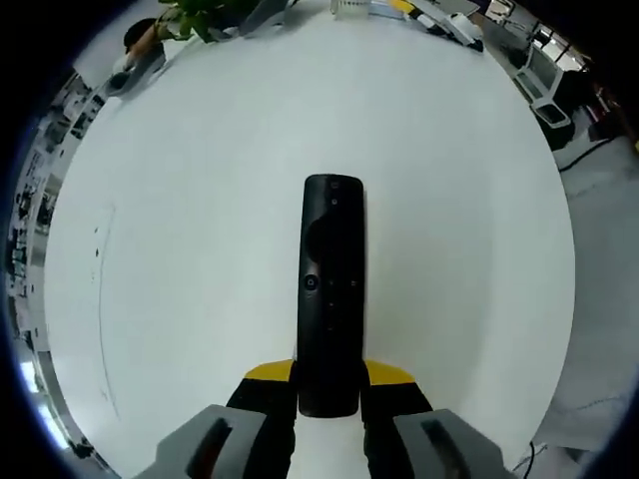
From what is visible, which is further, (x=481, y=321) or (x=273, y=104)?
(x=273, y=104)

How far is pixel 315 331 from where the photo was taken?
0.334 feet

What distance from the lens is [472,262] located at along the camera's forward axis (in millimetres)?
129

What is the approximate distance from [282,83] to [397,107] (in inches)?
4.69

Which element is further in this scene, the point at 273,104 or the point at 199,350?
the point at 273,104

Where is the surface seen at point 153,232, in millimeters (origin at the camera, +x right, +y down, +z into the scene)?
(-156, -22, 135)

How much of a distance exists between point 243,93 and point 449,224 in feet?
0.762

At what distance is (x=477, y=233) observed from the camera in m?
0.133

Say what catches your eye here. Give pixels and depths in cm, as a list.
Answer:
- white table (180, 230): 13.4 cm

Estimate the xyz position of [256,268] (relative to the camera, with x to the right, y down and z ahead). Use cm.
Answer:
(-4.8, 0.8, 13.0)

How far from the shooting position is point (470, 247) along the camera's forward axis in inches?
5.15

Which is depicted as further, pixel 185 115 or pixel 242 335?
pixel 185 115

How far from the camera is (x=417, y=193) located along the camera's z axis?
0.449ft

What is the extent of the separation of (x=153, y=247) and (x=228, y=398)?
137 millimetres

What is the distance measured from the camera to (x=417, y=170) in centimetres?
14.0

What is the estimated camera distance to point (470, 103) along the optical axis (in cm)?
15.7

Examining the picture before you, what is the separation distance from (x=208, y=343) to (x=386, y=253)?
0.138 metres

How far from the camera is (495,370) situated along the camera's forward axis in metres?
0.116
